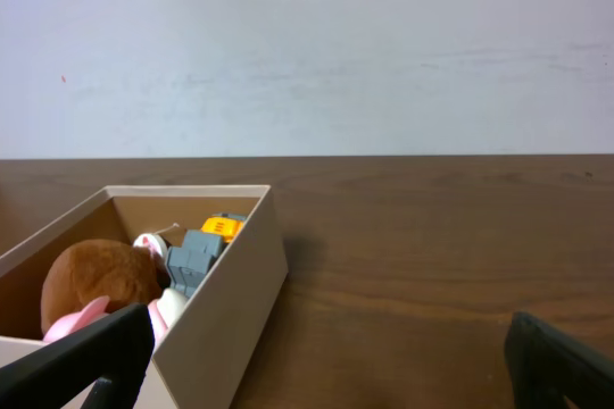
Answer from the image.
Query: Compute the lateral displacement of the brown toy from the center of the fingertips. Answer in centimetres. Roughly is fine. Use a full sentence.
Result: Measured sideways from the fingers, the position of the brown toy is 18 cm to the left.
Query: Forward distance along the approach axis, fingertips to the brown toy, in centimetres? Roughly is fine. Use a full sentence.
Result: Depth-wise, along the approach, the brown toy lies in front of the fingers by 17 cm.
